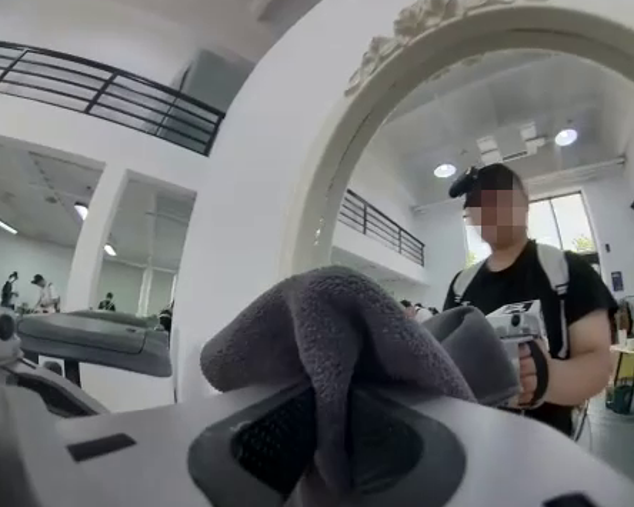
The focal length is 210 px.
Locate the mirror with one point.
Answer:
(611, 177)

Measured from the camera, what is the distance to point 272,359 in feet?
0.325

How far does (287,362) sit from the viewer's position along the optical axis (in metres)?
0.097

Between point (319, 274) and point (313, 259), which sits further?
point (313, 259)

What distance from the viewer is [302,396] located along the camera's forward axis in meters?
0.079

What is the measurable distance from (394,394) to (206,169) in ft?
8.488

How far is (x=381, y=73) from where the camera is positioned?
25.2 cm

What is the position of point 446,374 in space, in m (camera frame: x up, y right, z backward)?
(-0.052, 0.056, -0.076)

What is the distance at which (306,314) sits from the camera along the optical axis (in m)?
0.091

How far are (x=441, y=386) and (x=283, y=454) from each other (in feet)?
0.235

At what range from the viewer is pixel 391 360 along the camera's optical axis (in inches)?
3.29

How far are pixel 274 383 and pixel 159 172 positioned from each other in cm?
250.1

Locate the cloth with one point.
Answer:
(326,320)

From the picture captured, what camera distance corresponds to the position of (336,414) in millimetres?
83

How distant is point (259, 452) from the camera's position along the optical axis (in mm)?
54

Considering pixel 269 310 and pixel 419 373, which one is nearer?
pixel 419 373

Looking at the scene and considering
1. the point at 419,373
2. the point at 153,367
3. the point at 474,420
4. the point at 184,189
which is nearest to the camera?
the point at 474,420

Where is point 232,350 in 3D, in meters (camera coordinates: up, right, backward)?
(-0.049, -0.044, -0.101)
